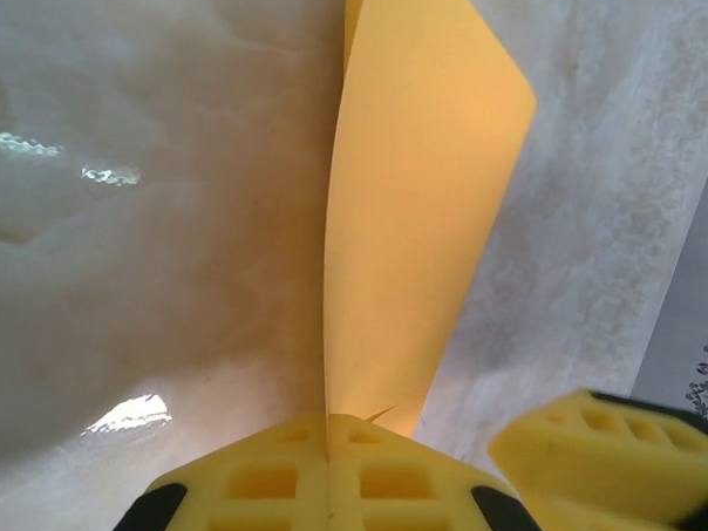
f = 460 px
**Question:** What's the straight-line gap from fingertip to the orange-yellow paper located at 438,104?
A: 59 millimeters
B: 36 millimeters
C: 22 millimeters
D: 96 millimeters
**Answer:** D

